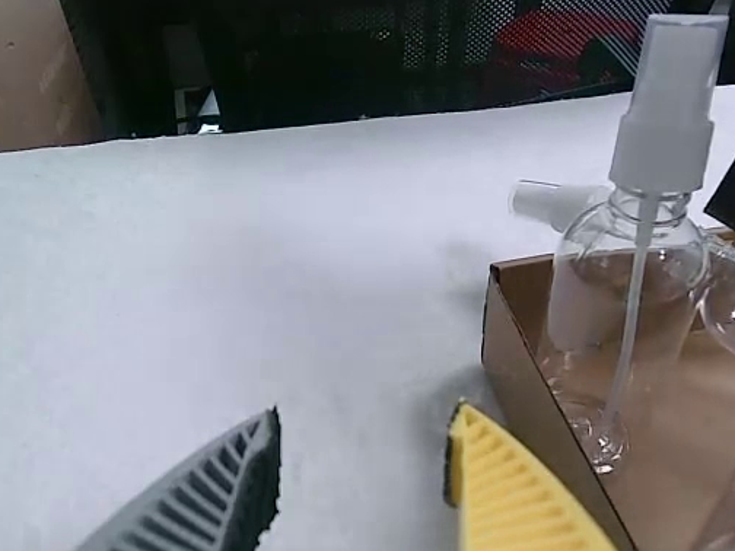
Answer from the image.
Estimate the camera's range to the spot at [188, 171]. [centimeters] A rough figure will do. 44 cm
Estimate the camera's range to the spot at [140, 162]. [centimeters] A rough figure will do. 45 cm
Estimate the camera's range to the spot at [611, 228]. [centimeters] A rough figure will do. 19 cm
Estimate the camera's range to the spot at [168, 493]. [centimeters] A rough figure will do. 10 cm
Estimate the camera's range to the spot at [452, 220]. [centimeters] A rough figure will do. 38 cm
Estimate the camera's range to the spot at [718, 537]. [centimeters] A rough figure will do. 23 cm
